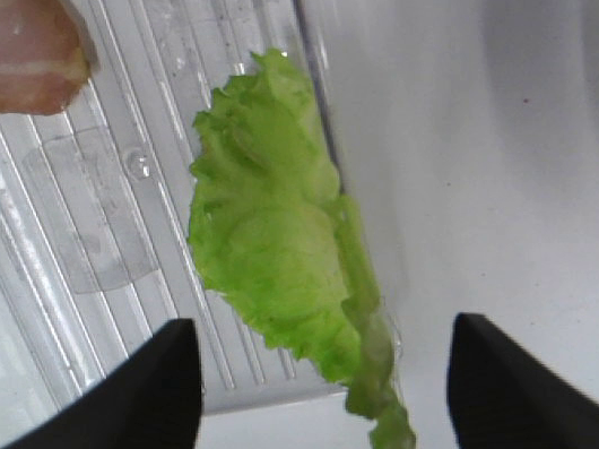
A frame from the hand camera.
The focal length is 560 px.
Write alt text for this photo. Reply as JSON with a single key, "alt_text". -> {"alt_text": "A green lettuce leaf on a clear ribbed surface, with a pinkish item at the upper left and dark gripper tips at the bottom."}
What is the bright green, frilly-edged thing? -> It is a leaf of lettuce.
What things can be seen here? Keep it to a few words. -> Lettuce leaf, clear ribbed tray, pinkish item, white surface, dark gripper tips
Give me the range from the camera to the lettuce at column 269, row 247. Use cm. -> 17.0
